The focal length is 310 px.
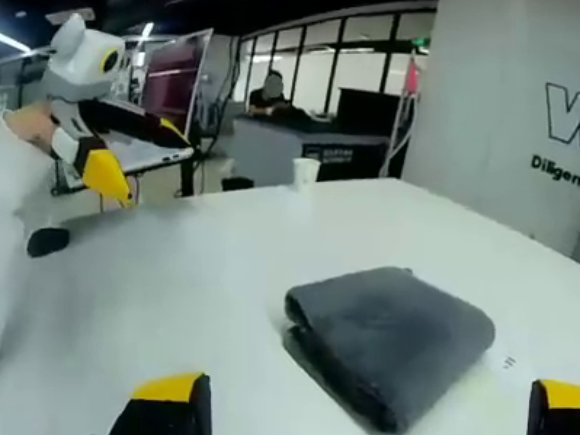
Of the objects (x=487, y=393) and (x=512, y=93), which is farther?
(x=512, y=93)

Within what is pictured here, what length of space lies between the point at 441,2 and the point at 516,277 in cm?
282.2

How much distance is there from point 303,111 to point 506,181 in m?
1.951

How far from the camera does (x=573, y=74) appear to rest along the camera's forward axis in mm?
1413

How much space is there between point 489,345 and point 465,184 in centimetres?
250.3

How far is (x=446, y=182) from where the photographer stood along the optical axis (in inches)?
98.41

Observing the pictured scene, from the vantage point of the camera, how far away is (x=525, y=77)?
175.5 cm

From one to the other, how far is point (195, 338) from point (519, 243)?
80.6cm

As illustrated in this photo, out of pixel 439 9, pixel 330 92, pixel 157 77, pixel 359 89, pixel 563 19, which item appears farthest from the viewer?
pixel 330 92

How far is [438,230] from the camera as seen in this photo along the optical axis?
2.234 ft

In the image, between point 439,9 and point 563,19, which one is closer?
point 563,19

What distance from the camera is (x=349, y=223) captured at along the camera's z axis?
0.664 metres

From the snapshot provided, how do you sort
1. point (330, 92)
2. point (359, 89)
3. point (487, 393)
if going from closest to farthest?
point (487, 393), point (359, 89), point (330, 92)

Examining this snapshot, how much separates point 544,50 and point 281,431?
2.846 m

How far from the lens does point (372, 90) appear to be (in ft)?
12.230

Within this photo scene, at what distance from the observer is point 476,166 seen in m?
2.262

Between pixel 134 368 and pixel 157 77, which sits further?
pixel 157 77

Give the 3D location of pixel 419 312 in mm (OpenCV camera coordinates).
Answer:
(136, 102, 298)

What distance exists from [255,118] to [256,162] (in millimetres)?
417

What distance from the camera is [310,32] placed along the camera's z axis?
4535 mm

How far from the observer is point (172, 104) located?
0.607m

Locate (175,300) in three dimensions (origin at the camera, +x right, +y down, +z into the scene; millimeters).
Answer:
(-155, 103, 377)

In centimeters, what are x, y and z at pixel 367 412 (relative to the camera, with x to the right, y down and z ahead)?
(6.0, 17.2, 22.7)
